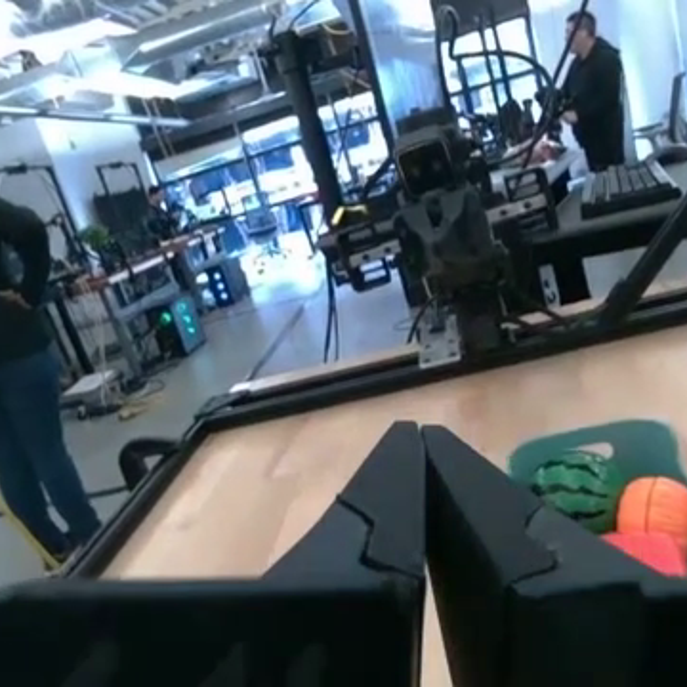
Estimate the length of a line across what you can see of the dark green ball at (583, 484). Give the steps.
Actual span ≈ 4.5 cm
Edges: (548, 462), (617, 506)
Span in the image = sqrt((617 - 548)^2 + (506 - 462)^2) = 82 px
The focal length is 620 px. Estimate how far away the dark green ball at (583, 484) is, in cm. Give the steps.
Distance from the camera = focal length * actual span / span in the image = 620 * 4.5 / 82 = 34.0 cm
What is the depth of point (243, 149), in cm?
492.0
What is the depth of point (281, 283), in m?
5.215
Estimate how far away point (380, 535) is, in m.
0.067
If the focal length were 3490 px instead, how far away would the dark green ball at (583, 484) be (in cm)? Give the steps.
Distance from the camera = focal length * actual span / span in the image = 3490 * 4.5 / 82 = 191.5 cm
